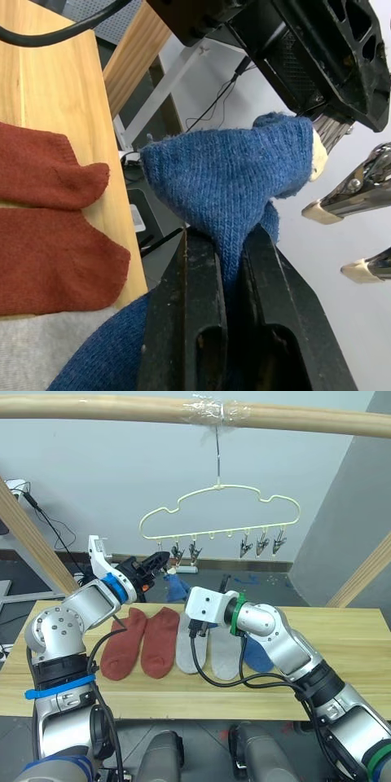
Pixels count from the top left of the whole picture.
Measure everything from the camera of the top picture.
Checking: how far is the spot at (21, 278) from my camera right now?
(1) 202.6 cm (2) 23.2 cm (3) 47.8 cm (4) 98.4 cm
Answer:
2
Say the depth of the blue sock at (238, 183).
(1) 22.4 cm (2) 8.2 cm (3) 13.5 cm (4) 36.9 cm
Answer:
2
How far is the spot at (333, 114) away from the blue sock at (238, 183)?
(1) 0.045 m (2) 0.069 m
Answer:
2
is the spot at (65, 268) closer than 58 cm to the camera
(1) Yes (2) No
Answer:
1
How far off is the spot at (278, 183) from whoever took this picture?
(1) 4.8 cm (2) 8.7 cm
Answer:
2
